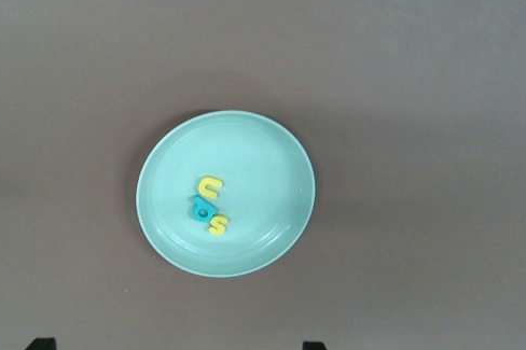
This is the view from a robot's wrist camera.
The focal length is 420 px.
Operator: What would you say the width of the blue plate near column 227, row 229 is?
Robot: About 0.197 m across.
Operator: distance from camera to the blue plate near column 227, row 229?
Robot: Approximately 0.497 m.
